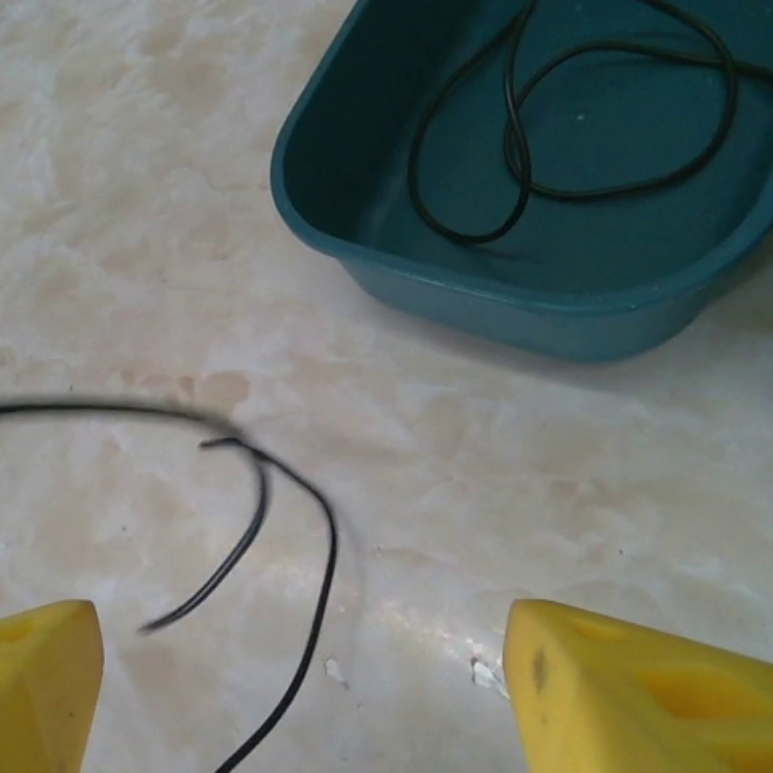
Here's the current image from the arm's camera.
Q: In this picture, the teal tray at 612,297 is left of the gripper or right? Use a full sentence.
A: The side of the gripper that the teal tray at 612,297 is on is the right.
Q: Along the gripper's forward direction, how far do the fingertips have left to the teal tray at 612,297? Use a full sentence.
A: The forward offset of the teal tray at 612,297 from the gripper's fingertips along the approach axis is 9.2 centimeters.
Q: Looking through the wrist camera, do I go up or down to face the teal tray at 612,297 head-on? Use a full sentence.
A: In the gripper's camera frame, the direction toward the teal tray at 612,297 is up.
